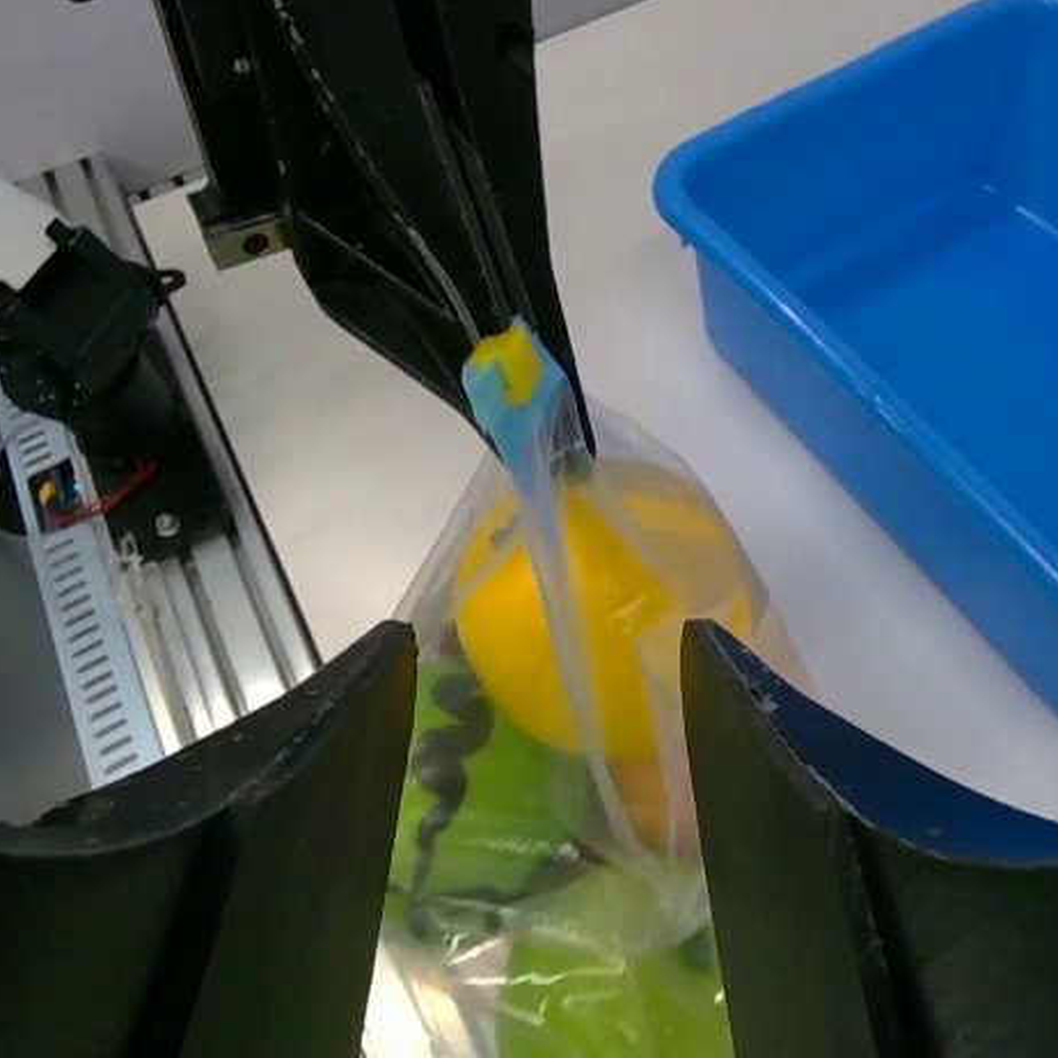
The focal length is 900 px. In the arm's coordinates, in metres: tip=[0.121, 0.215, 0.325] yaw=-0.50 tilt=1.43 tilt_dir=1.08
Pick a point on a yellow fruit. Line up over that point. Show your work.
Yellow fruit: at (630, 502)
Going straight down, the gripper lands at: (597, 913)
Offset right in the image ≈ 0.016 m
Offset up in the image ≈ 0.040 m
Image right, in the arm's axes = (cos(yaw), sin(yaw)) = (cos(-0.50), sin(-0.50)) = (0.878, -0.479)
Image up, in the arm's axes = (-sin(yaw), cos(yaw)) = (0.479, 0.878)
Move = offset right × image right + offset up × image up = 0.016 × (0.878, -0.479) + 0.040 × (0.479, 0.878) = (0.033, 0.027) m
Target = tip + move = (0.121, 0.215) + (0.033, 0.027) = (0.154, 0.242) m
Length of the move = √(0.033² + 0.027²) = 0.043 m
Lined up before the move (within 0.02 m)? 0.043 ≥ 0.02, so no
